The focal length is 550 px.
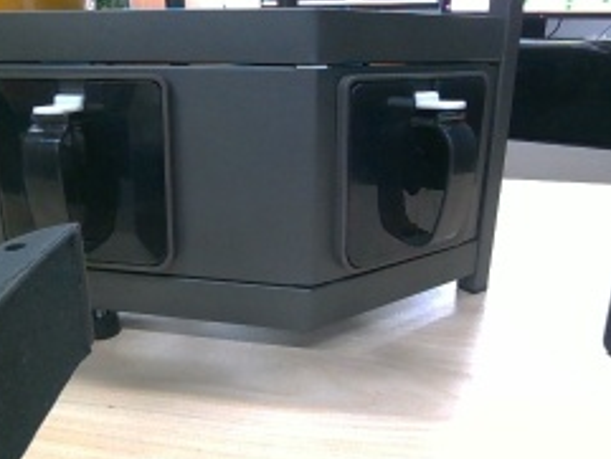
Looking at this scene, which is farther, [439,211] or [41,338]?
[439,211]

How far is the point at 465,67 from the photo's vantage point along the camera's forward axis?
0.770 feet

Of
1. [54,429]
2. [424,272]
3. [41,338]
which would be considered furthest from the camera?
[424,272]

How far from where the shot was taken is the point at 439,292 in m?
0.295

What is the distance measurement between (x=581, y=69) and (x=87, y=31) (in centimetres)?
88.0

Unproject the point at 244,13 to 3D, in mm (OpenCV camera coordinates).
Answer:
(-22, -77, 194)

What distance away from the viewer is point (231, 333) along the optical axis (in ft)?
0.823

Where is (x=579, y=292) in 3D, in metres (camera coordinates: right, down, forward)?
(0.146, 0.034, 0.298)

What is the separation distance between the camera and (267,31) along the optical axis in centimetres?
19.4

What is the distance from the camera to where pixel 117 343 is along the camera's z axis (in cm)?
24.1

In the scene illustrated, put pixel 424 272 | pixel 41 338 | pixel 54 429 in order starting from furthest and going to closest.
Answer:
pixel 424 272
pixel 54 429
pixel 41 338

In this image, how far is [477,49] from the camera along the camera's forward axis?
23.7cm

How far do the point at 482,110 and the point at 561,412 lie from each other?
0.126 m

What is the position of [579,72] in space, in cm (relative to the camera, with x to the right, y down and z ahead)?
(44.4, -25.6, 89.0)

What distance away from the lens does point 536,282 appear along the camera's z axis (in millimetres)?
312

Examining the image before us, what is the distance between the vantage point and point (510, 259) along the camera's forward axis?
1.120ft

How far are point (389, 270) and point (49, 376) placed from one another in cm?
17.7

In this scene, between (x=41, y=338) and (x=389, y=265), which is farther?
(x=389, y=265)

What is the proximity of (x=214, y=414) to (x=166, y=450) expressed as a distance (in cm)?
2.2

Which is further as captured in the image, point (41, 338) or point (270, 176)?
point (270, 176)

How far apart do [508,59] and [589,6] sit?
1731mm

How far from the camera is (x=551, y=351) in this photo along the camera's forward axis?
24.2 cm

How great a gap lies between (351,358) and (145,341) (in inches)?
3.54
